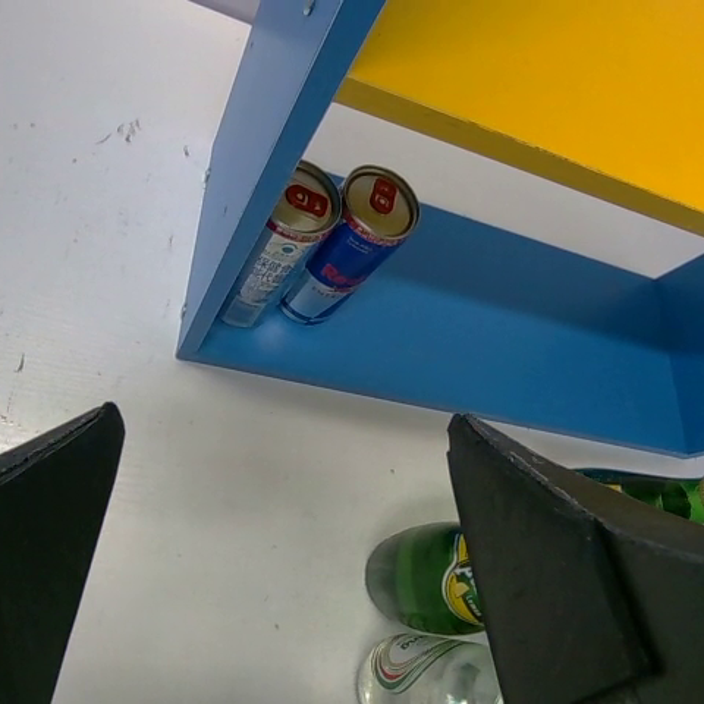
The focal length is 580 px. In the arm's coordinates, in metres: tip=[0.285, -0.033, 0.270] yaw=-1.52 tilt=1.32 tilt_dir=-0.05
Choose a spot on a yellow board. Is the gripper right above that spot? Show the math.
Yellow board: pixel (638, 103)
Where the gripper would land: (150, 533)
Offset right in the picture: about 0.145 m
Offset up in the picture: about 0.153 m
Picture right, in the arm's axes = (cos(yaw), sin(yaw)) = (cos(-1.52), sin(-1.52)) = (0.051, -0.999)
Picture up, in the arm's axes = (-sin(yaw), cos(yaw)) = (0.999, 0.051)
Move = offset right * picture right + offset up * picture up = 0.145 * (0.051, -0.999) + 0.153 * (0.999, 0.051) = (0.160, -0.137) m
Goal = tip + move = (0.285, -0.033) + (0.160, -0.137) = (0.445, -0.170) m
Length of the move = sqrt(0.160^2 + (-0.137)^2) = 0.211 m
Lined up (within 0.02 m)? 0.211 >= 0.02, so no
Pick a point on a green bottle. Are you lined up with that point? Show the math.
Green bottle: pixel (420, 578)
Where the gripper would land: (150, 533)
Offset right in the picture: about 0.154 m
Offset up in the picture: about -0.025 m
Picture right, in the arm's axes = (cos(yaw), sin(yaw)) = (cos(-1.52), sin(-1.52)) = (0.051, -0.999)
Picture up, in the arm's axes = (-sin(yaw), cos(yaw)) = (0.999, 0.051)
Move = offset right * picture right + offset up * picture up = 0.154 * (0.051, -0.999) + (-0.025) * (0.999, 0.051) = (-0.017, -0.155) m
Goal = tip + move = (0.285, -0.033) + (-0.017, -0.155) = (0.268, -0.188) m
Length of the move = sqrt((-0.017)^2 + (-0.155)^2) = 0.156 m
Lined up (within 0.02 m)? 0.156 >= 0.02, so no
